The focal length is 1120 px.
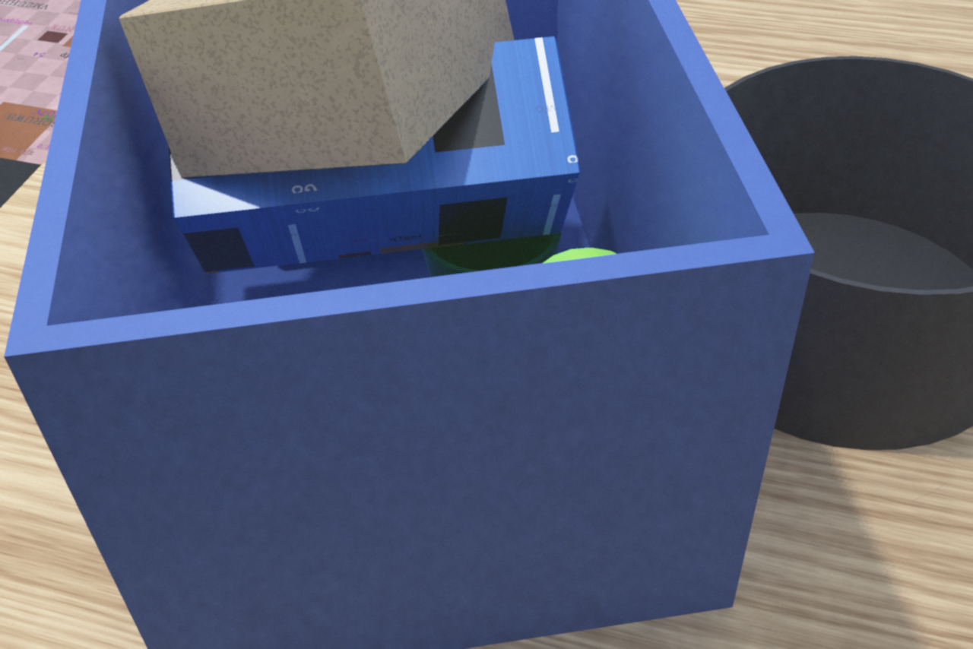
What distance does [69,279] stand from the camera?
0.387m

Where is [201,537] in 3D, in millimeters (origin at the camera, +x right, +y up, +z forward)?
(-108, -81, 424)

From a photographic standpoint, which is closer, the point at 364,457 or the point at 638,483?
the point at 364,457

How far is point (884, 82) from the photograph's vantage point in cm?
64.7

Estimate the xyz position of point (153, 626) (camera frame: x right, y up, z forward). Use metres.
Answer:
(-0.137, -0.125, 0.461)

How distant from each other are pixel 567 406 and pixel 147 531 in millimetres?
163

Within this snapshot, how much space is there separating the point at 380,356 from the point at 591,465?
0.105m

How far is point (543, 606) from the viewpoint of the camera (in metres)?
0.496

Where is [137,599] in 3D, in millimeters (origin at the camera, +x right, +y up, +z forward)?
(-139, -110, 446)

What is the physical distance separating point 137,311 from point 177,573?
11.8 centimetres

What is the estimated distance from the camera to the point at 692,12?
2.975ft

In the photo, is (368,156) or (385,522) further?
(368,156)

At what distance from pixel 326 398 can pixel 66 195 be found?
12.2cm

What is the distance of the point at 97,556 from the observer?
21.80 inches

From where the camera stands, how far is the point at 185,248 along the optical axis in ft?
2.038

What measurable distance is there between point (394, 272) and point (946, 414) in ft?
1.067

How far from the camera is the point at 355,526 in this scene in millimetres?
434

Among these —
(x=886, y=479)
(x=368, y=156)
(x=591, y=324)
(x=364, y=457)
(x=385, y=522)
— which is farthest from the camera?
(x=886, y=479)

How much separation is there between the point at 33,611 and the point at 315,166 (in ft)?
0.839

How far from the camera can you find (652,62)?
1.620 ft

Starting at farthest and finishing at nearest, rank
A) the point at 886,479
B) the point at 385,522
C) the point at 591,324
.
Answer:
the point at 886,479 → the point at 385,522 → the point at 591,324

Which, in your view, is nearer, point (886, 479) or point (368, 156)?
point (368, 156)

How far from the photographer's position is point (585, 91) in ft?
2.132
